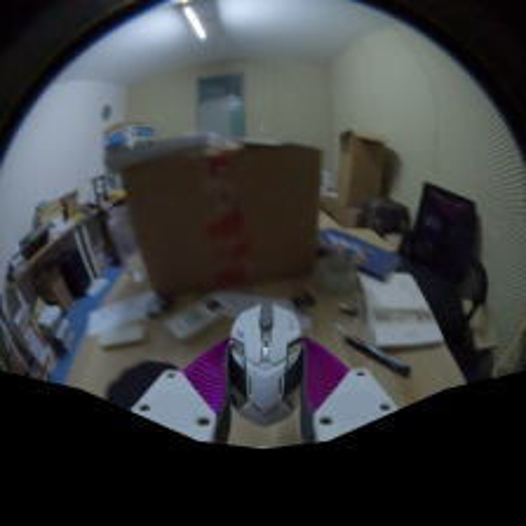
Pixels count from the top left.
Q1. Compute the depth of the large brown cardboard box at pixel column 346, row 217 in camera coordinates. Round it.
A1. 201 cm

